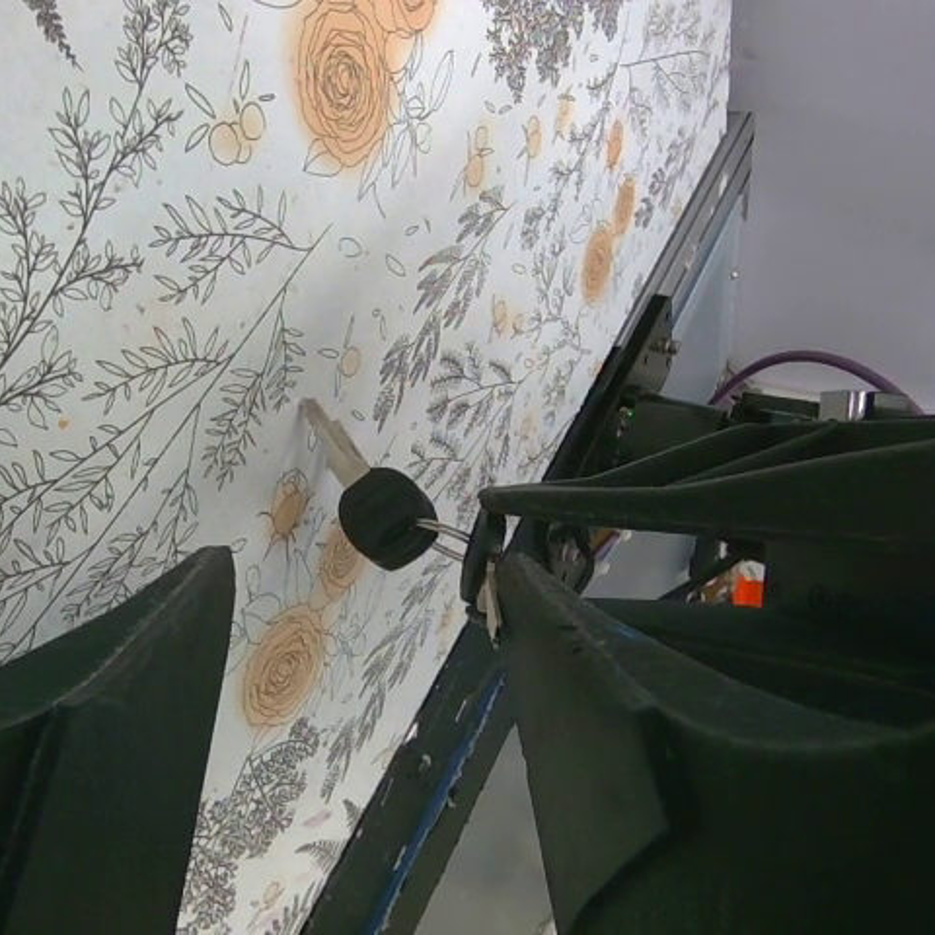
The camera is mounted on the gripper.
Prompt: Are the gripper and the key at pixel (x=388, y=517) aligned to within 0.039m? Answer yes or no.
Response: Yes

